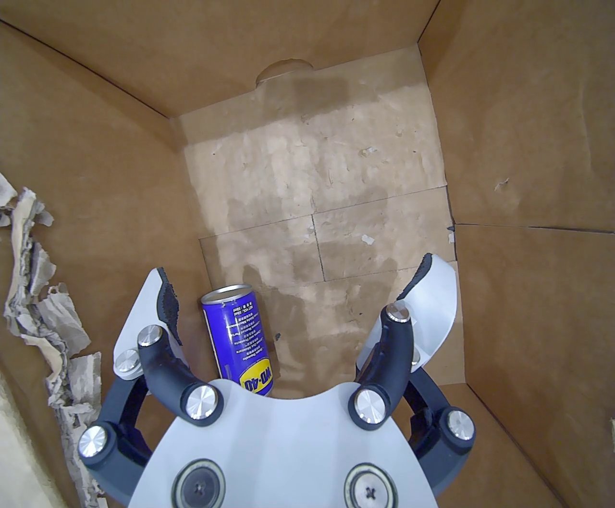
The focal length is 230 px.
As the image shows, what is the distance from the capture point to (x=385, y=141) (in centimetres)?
18.2

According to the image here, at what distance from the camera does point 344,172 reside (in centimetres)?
19.1

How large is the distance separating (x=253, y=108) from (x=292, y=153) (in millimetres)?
51

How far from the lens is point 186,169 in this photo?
215mm

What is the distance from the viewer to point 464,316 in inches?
7.51

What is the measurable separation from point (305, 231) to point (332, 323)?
8.8 centimetres

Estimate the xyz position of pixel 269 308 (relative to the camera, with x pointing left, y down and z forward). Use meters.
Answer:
(0.022, 0.057, 0.222)

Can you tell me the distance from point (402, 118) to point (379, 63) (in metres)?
0.047

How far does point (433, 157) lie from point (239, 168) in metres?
0.164

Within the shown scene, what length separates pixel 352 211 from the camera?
19.5cm

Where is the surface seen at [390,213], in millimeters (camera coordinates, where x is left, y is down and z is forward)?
(-82, -29, 190)

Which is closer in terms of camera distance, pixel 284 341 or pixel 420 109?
pixel 420 109

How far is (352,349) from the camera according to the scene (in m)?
0.213

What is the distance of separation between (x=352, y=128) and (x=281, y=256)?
0.405ft

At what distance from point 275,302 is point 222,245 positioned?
0.238ft

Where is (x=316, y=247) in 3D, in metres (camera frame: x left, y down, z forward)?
(-0.022, -0.001, 0.205)

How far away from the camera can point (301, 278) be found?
0.213 m

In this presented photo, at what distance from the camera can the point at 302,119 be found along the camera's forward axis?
0.191m

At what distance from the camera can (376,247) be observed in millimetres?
196

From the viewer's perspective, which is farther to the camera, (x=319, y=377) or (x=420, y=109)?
(x=319, y=377)
